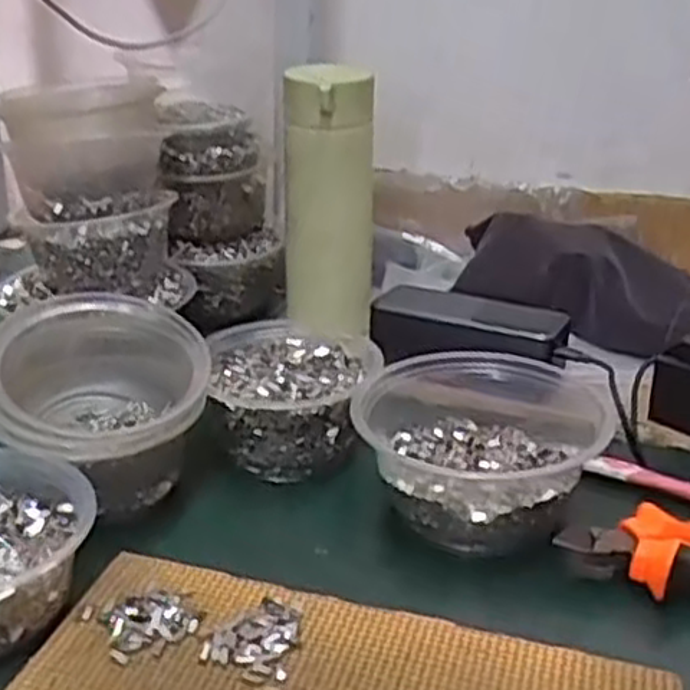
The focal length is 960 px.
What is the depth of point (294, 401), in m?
0.56
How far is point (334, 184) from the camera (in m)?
0.65
